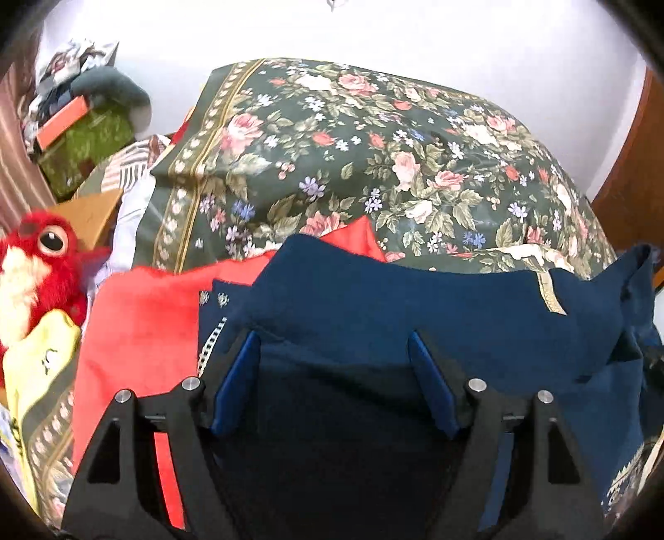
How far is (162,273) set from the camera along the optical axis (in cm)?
15.7

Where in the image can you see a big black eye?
(52, 241)

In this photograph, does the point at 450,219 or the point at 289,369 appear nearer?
the point at 289,369

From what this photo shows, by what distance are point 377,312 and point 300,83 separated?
0.312 m

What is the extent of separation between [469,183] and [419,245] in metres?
0.106

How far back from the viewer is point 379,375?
10.2 cm

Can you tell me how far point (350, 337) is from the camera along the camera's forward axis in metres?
0.112

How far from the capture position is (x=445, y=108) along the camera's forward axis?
348mm

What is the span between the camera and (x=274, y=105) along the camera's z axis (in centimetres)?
24.6

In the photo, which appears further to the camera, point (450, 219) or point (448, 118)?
point (448, 118)

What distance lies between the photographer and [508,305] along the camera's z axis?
0.128 m

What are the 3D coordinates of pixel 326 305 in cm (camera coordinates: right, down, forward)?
(-0.3, 1.8, 11.9)

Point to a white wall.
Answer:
(374,38)

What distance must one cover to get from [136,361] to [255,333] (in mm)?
99

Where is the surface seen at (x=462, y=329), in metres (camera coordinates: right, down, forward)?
(0.067, 0.032, 0.118)

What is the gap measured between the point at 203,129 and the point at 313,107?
0.429ft

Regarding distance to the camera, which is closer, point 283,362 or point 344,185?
point 283,362

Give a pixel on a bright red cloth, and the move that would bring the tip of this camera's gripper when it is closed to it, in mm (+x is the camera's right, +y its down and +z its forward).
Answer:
(141,323), offset (-128, 3, 2)

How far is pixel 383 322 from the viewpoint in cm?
11.8

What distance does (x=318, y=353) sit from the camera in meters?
0.108
